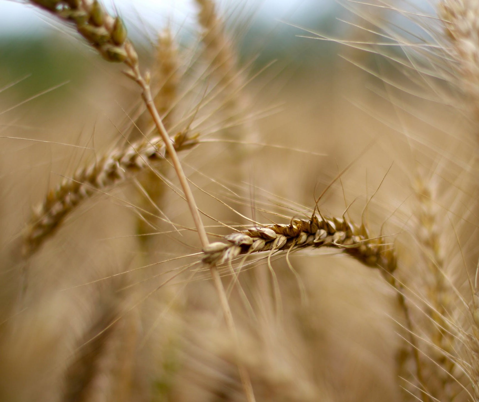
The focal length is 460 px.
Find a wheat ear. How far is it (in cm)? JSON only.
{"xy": [320, 238], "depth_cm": 16.3}
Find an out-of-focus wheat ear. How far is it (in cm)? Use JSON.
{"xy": [145, 124], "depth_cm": 23.7}
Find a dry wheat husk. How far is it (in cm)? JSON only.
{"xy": [94, 184], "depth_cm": 19.3}
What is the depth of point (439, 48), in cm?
20.1
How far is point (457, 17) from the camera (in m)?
0.19
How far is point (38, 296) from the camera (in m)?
0.25
